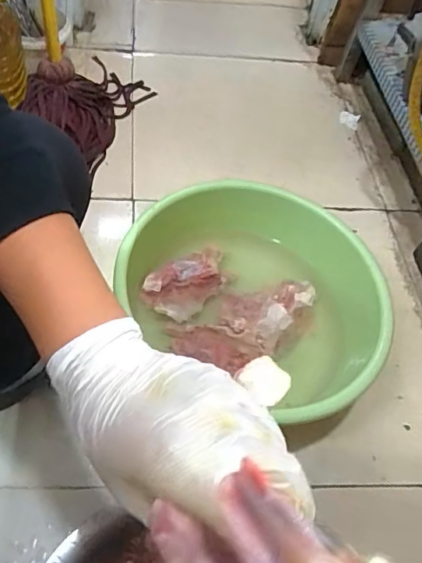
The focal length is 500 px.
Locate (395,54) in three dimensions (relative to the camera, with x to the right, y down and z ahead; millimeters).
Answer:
(473, -596, 1350)

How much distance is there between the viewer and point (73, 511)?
750mm

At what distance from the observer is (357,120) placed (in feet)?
4.763

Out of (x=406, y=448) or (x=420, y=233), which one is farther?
(x=420, y=233)

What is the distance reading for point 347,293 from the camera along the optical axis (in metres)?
1.016

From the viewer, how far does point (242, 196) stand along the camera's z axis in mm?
958

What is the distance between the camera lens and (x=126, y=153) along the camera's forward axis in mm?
1224

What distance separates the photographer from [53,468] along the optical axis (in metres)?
0.779

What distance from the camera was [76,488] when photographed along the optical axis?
767 millimetres

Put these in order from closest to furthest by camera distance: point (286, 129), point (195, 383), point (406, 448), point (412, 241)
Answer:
point (195, 383) → point (406, 448) → point (412, 241) → point (286, 129)

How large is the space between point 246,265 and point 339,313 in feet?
0.676

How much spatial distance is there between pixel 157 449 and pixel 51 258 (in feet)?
0.477

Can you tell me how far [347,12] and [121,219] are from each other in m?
1.116

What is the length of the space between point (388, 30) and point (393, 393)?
41.19 inches

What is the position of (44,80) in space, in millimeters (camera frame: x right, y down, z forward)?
(-425, -513, 1207)

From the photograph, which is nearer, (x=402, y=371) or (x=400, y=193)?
(x=402, y=371)

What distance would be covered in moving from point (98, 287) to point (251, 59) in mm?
1421

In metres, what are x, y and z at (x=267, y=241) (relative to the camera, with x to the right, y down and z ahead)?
(0.104, -0.082, 1.006)

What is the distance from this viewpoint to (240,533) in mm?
243

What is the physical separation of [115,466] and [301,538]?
111 mm

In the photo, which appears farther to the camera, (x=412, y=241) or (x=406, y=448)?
(x=412, y=241)

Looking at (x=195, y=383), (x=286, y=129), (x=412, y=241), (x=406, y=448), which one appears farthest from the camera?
(x=286, y=129)

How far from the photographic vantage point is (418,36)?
4.039ft
